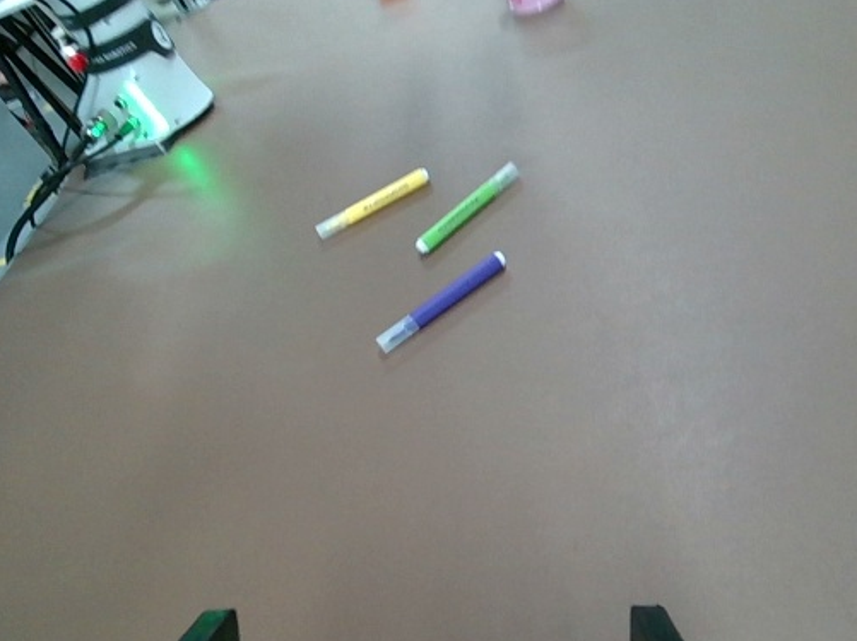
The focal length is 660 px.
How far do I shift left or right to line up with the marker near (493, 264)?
right: 2.7 cm
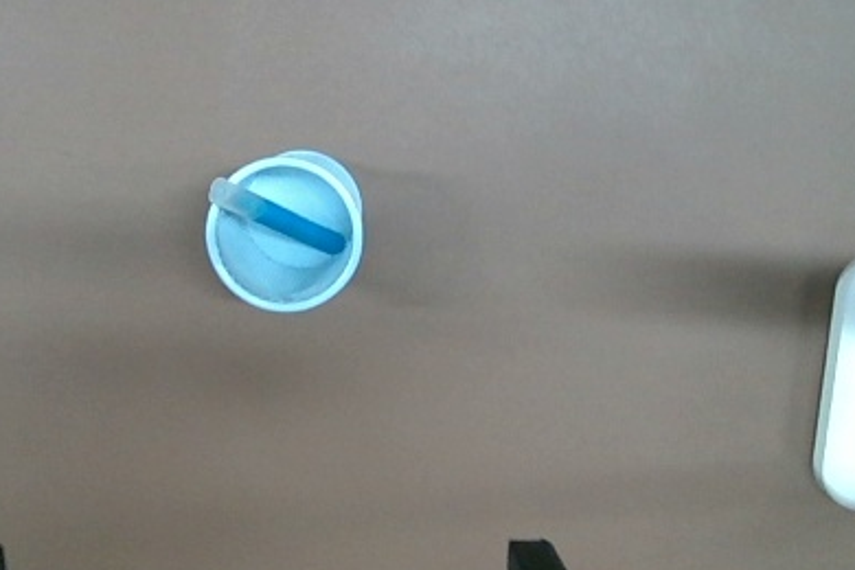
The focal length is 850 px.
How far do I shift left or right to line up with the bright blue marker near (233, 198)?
left: 3.1 cm
